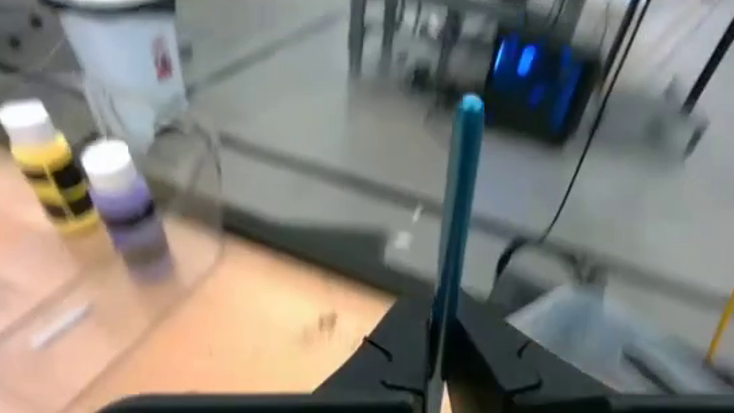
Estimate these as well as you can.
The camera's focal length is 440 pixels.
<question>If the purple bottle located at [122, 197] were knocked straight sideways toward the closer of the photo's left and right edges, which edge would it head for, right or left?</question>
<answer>Left</answer>
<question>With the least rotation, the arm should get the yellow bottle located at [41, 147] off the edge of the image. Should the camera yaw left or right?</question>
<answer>Right</answer>
